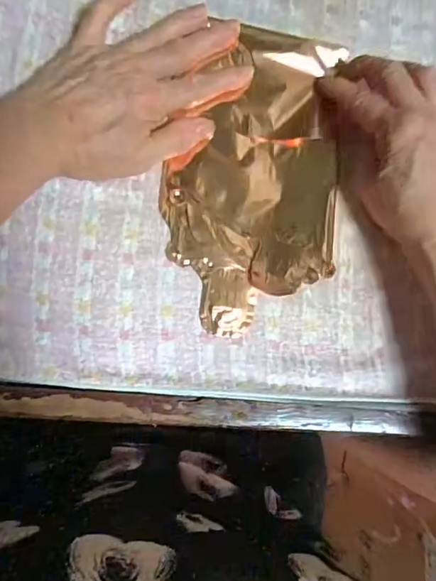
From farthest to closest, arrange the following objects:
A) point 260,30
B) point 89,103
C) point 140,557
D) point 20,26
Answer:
point 260,30, point 20,26, point 89,103, point 140,557

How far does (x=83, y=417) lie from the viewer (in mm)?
319

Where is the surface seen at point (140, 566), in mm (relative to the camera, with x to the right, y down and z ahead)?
(-37, 134, 223)

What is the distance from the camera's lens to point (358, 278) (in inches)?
14.60

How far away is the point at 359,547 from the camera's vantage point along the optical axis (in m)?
0.837

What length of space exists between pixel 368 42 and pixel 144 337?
0.992 ft

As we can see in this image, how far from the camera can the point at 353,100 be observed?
0.344m

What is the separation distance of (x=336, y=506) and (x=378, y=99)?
802 mm

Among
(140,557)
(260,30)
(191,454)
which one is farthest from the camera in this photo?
(191,454)

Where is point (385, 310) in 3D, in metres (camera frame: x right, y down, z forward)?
(0.136, 0.016, 0.372)

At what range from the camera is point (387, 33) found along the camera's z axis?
38.6 centimetres

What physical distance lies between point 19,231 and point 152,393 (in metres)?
0.149

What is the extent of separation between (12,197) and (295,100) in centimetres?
22.9

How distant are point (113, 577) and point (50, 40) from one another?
354mm

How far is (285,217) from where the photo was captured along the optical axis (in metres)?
0.362

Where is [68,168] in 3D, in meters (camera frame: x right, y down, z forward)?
(-0.098, -0.080, 0.303)

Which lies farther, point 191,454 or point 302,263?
point 191,454

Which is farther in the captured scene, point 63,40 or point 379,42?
point 379,42

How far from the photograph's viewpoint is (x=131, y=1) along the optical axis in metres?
0.349

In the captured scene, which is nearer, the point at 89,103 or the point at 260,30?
the point at 89,103

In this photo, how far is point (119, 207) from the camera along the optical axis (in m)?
0.344

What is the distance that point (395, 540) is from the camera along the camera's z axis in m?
0.734

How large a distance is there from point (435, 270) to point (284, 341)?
0.119m
